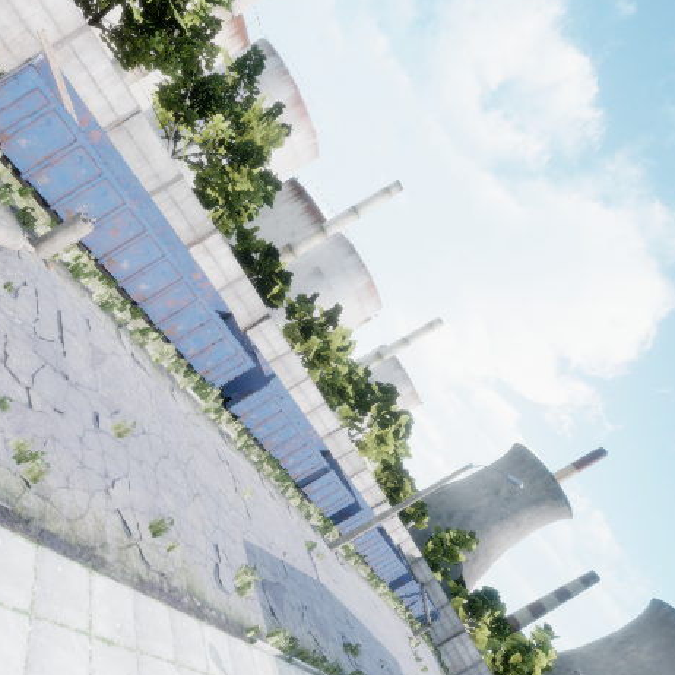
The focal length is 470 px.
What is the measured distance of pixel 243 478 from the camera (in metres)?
16.8

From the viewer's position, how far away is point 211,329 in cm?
1770

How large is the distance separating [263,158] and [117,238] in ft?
33.1

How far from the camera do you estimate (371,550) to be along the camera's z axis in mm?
32109

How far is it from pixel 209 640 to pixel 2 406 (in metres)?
5.72

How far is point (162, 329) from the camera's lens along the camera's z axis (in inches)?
665

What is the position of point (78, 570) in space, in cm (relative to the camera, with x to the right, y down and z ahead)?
(-378, 339, 631)

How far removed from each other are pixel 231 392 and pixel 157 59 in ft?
50.3

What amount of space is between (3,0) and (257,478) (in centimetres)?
1903

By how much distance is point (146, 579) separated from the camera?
7709 mm

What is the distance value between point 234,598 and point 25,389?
665 cm

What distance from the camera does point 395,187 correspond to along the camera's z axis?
61.7m

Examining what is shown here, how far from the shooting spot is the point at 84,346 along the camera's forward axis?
1073 centimetres

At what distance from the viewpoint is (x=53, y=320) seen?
10.0 m

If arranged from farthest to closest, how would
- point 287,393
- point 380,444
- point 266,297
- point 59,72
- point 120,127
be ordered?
1. point 380,444
2. point 266,297
3. point 287,393
4. point 120,127
5. point 59,72

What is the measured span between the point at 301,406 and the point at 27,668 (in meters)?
27.0

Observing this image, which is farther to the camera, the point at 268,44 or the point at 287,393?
the point at 268,44

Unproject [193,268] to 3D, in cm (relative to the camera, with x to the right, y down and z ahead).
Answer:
(-640, -299, 2064)

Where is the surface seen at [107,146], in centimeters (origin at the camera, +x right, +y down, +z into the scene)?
(-832, -678, 1702)

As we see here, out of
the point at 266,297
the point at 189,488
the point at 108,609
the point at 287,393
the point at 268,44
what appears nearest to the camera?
the point at 108,609

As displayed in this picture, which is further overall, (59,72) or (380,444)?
(380,444)

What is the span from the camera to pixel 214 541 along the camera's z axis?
11240mm
